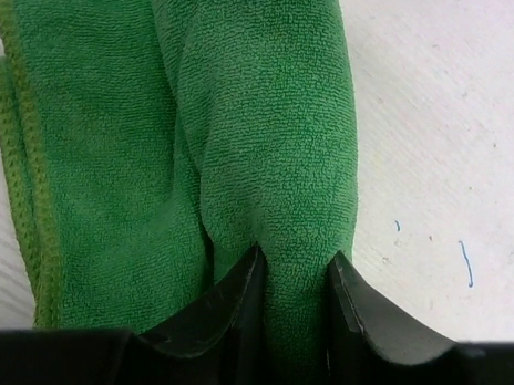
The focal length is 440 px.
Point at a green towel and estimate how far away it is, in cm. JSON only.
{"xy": [228, 44], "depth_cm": 13.6}
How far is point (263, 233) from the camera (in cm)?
13.3
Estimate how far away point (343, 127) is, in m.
0.14
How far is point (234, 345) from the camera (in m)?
0.08
